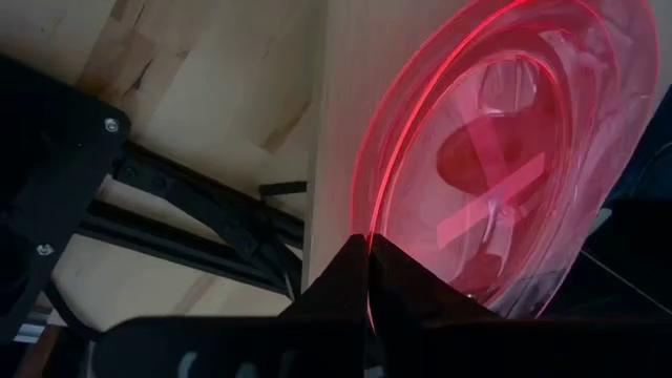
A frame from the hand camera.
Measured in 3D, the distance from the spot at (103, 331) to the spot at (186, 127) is 0.227 m.
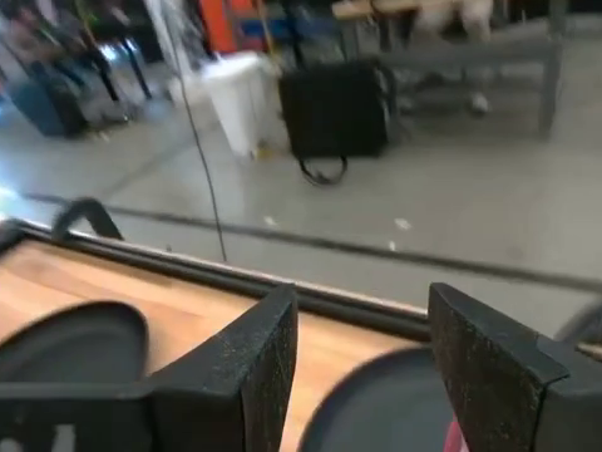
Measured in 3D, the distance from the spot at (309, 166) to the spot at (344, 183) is 0.361 m.
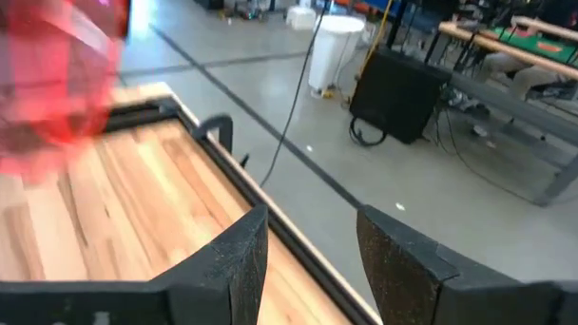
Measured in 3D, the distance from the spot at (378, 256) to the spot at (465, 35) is 2.524 m.
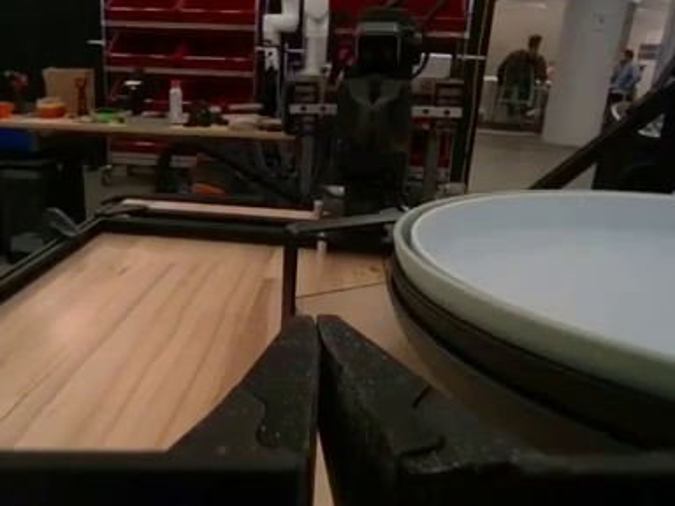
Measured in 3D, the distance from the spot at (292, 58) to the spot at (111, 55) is 2.223 m.
